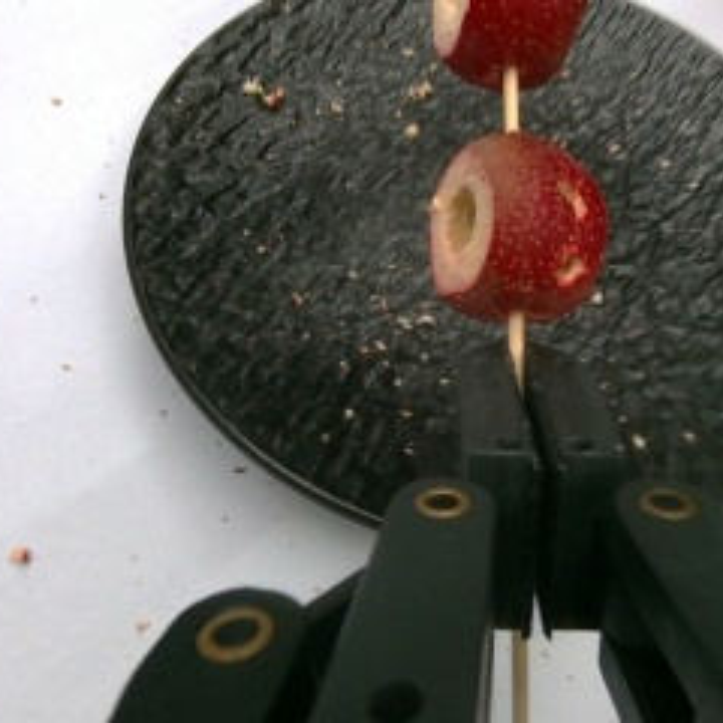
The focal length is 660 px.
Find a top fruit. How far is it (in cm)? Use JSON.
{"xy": [495, 34], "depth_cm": 10.3}
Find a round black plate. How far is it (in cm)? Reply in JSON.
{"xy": [308, 335], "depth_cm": 16.7}
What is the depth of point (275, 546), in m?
0.156
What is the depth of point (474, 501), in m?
0.072
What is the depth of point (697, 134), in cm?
22.1
